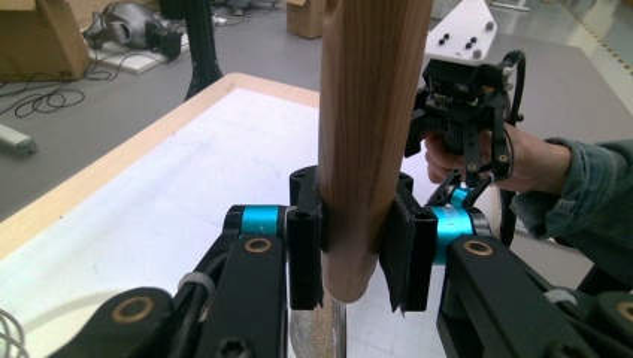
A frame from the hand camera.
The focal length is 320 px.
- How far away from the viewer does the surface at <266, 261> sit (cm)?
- I'd say 6.5 centimetres.
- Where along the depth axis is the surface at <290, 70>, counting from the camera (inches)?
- That's 90.6 inches.
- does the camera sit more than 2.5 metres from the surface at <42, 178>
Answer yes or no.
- no
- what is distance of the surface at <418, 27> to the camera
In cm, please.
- Close to 6.1 centimetres.
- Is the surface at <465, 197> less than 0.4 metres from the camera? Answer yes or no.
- yes
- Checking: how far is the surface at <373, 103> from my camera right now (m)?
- Maybe 0.068 metres.
